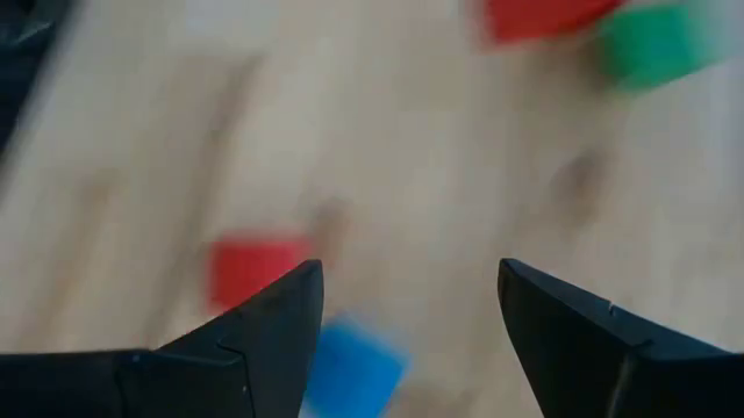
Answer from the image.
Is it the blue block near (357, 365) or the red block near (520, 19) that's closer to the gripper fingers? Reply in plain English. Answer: It's the blue block that's closer.
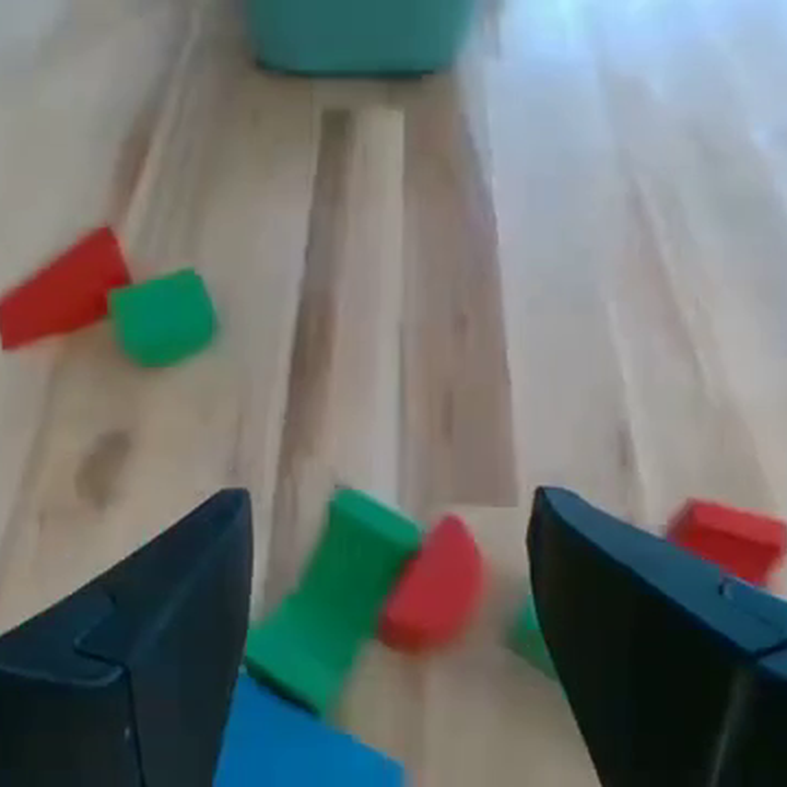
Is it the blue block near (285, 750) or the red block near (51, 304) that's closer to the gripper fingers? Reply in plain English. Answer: It's the blue block that's closer.
